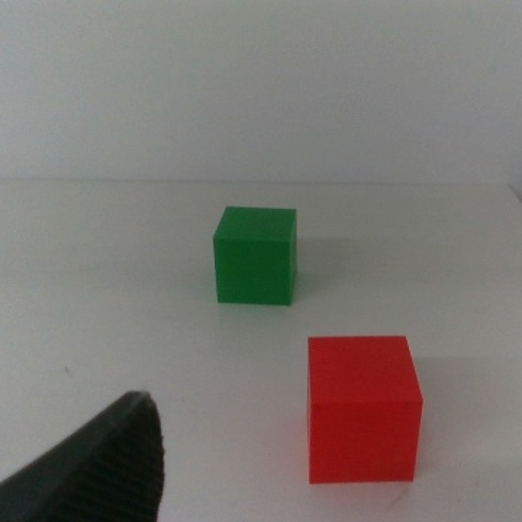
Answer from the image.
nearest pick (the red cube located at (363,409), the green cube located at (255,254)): the red cube
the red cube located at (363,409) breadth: 2.0 inches
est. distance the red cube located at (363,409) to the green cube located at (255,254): 6.7 inches
